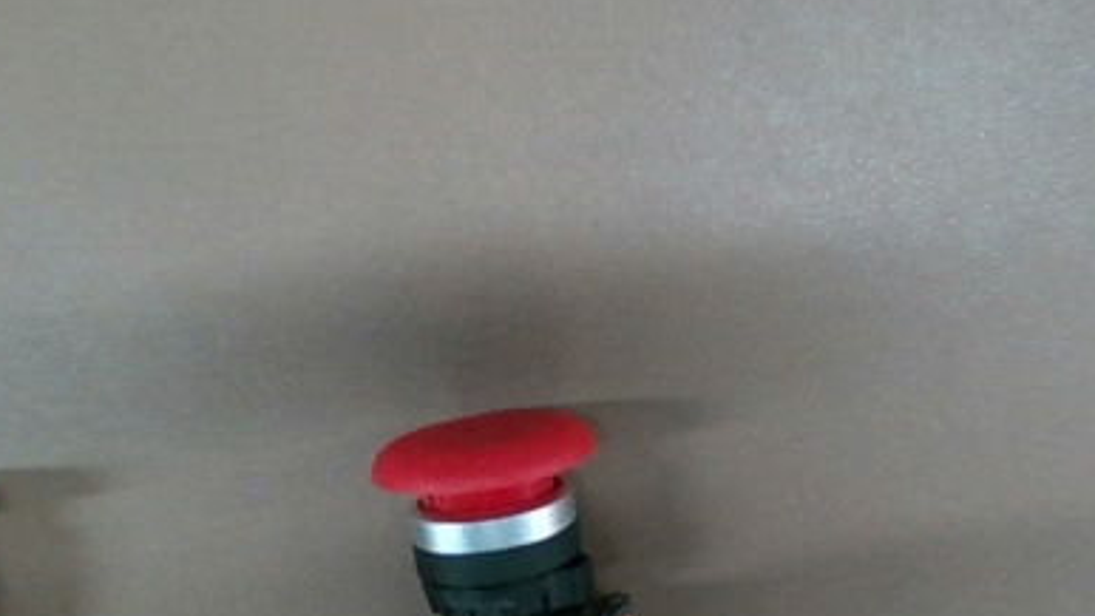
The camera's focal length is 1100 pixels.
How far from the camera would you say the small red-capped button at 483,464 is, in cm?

approximately 18.7 centimetres

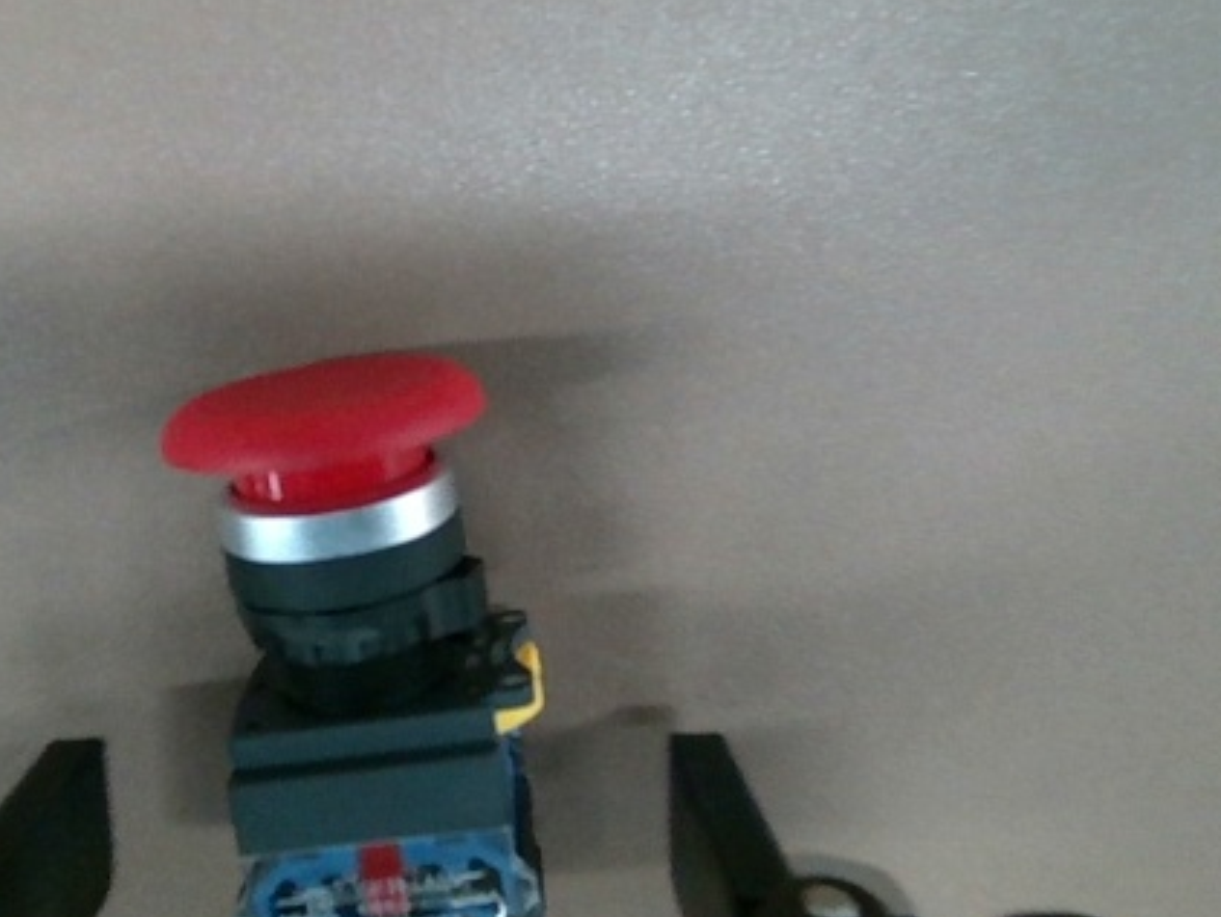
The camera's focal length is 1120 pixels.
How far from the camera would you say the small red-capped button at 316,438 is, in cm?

approximately 13.0 centimetres

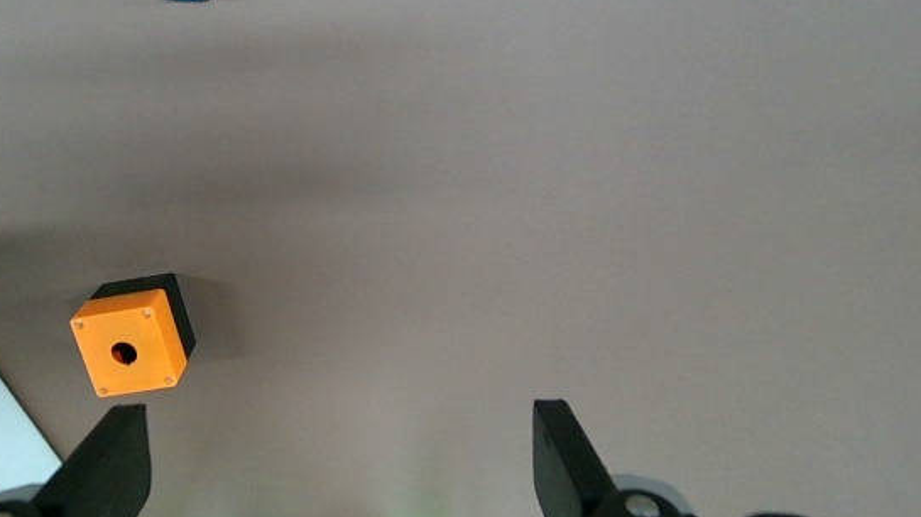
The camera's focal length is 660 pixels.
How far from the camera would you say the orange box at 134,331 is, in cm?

approximately 54.0 centimetres

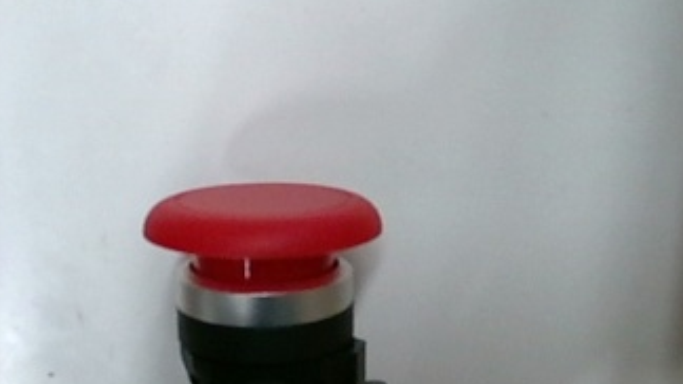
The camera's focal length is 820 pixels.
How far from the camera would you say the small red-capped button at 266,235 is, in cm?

approximately 12.8 centimetres

